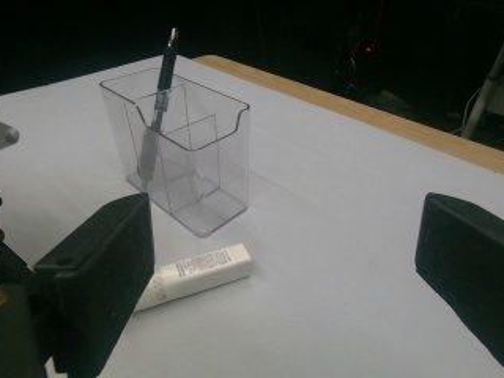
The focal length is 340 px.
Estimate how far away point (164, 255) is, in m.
0.274
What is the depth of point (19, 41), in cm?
78.3
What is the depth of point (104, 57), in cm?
96.6
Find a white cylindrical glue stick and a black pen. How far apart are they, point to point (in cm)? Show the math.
White cylindrical glue stick: pixel (214, 268), depth ~ 23.8 cm
Black pen: pixel (150, 145), depth ~ 27.4 cm
Gap across the image ~ 10.6 cm
Depth gap = 27.4 - 23.8 = 3.6 cm
Total distance = sqrt(gap across the image**2 + depth gap**2) = sqrt(10.6**2 + 3.6**2) = 11.2 cm
